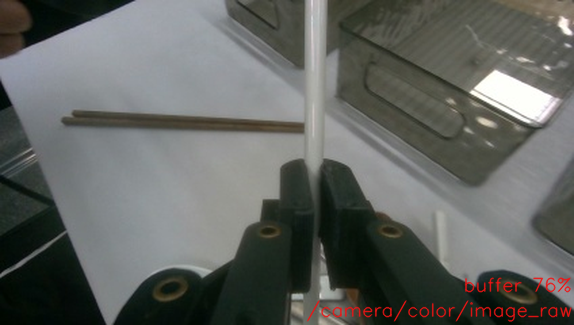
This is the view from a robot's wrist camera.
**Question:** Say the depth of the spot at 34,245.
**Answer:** 355 mm.

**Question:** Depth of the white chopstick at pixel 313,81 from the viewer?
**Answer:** 81 mm.

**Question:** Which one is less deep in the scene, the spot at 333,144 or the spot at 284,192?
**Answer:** The spot at 284,192.

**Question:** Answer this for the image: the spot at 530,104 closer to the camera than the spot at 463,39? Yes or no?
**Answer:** Yes.

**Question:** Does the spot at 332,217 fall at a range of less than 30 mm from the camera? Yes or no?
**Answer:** No.

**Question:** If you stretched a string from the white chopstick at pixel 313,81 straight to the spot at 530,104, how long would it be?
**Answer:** 282 mm.

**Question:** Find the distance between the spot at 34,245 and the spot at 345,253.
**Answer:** 434 mm.

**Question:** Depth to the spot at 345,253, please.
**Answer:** 74 mm.

